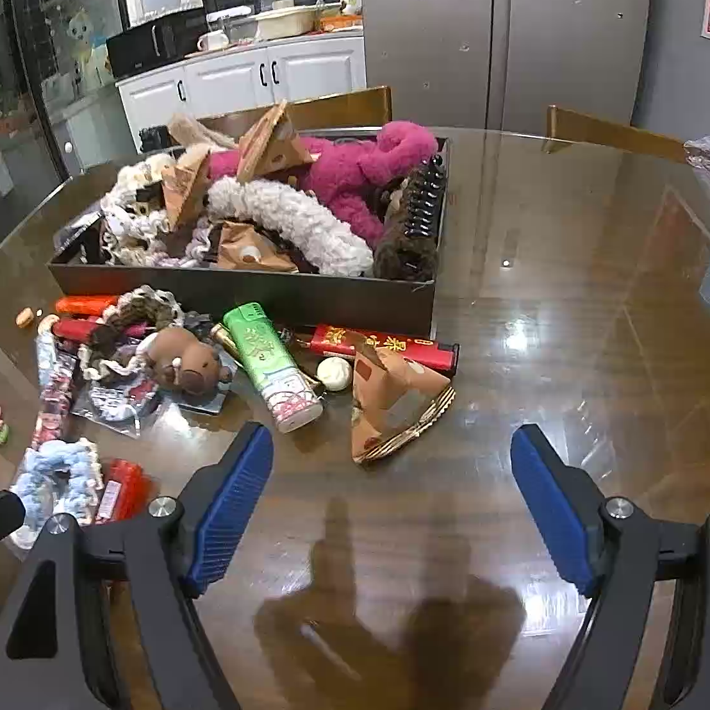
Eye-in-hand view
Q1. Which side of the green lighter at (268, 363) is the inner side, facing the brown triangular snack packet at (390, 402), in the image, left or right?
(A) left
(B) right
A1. (B)

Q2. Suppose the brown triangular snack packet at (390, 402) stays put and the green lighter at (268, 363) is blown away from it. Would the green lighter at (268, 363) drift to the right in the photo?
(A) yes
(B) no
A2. (B)

